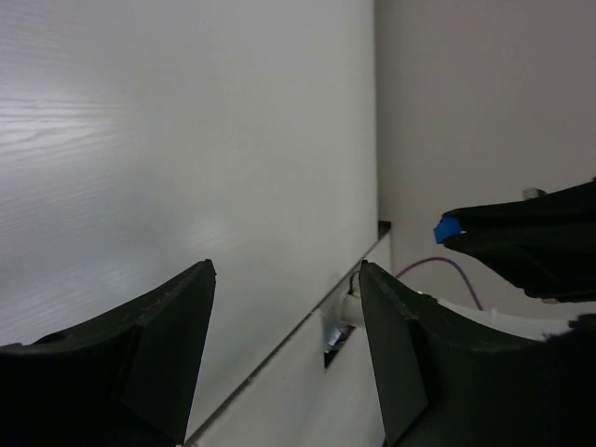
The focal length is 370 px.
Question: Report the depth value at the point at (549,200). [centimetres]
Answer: It's 20.3 cm away.

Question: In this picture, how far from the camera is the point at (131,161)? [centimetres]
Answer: It's 28.3 cm away.

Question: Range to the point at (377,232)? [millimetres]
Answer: Close to 861 mm.

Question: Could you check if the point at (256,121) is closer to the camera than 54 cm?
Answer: yes

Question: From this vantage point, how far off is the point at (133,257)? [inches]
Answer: It's roughly 11.5 in from the lens.

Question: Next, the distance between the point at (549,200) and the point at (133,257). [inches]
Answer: Just about 11.4 in.

